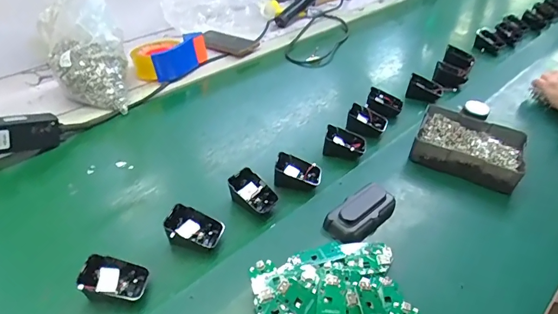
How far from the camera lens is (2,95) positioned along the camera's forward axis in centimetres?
77.8

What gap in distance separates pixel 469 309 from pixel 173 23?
918mm

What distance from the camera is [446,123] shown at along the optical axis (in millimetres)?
684

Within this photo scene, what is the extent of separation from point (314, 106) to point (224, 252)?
0.382 meters

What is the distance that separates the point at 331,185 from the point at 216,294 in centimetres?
23.4

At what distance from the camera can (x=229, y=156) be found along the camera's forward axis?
2.136 ft

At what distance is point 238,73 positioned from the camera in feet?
3.237

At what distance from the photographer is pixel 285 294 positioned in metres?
0.434

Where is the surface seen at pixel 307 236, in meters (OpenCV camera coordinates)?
(0.038, 0.105, 0.524)

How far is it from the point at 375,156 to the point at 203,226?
304 mm

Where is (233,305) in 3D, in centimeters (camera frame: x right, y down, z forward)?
(-5.1, 16.5, 44.5)

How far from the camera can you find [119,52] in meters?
0.763

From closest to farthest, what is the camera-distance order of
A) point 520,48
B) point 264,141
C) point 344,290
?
point 344,290 < point 264,141 < point 520,48

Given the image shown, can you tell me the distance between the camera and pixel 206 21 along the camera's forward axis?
1046 millimetres

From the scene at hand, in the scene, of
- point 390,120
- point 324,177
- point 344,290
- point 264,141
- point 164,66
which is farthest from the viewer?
point 164,66

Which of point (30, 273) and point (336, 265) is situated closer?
point (336, 265)

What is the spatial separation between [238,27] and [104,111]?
0.480 meters

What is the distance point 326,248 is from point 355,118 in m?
0.279

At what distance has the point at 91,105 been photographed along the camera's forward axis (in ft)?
2.418

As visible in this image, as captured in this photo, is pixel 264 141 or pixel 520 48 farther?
pixel 520 48

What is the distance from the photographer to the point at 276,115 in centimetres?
76.1

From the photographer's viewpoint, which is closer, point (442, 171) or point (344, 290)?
point (344, 290)

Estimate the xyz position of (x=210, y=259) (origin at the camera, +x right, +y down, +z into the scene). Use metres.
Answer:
(-0.086, 0.129, 0.500)
